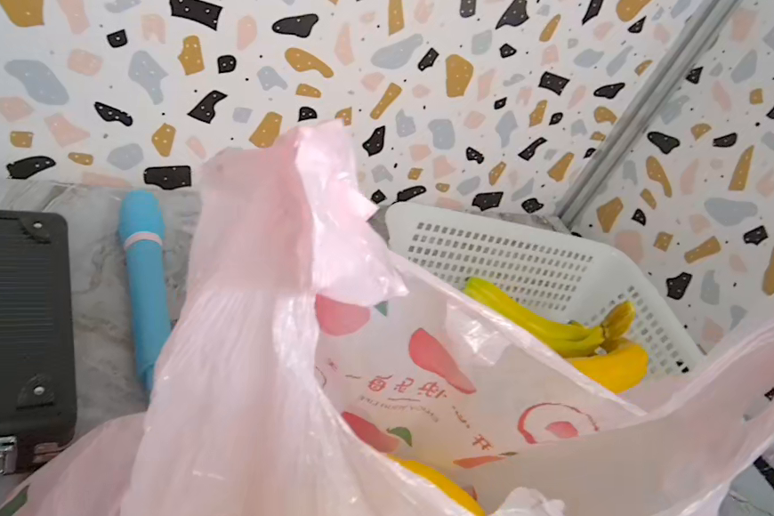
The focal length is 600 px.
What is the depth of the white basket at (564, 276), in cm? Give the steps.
Real span ≈ 35.7 cm
Edge pixels: (389, 208), (685, 330)
Span in pixels = √((685 - 389)² + (330 - 208)²) = 320 px
Distance from the camera = focal length · real span / span in pixels = 600 · 35.7 / 320 = 66.9 cm
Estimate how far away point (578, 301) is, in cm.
75.9
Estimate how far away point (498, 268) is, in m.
0.712
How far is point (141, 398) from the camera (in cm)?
49.7
